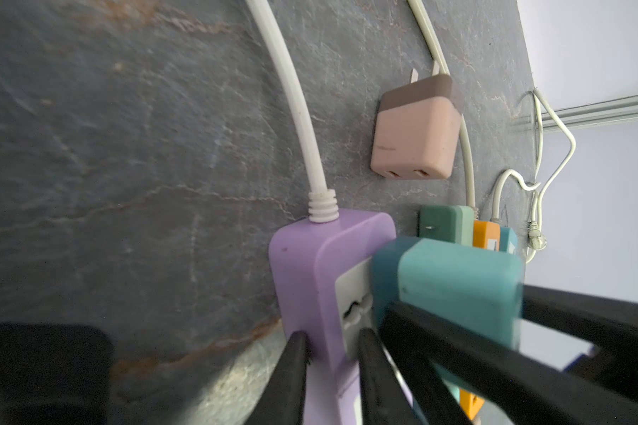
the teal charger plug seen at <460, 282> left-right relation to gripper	right
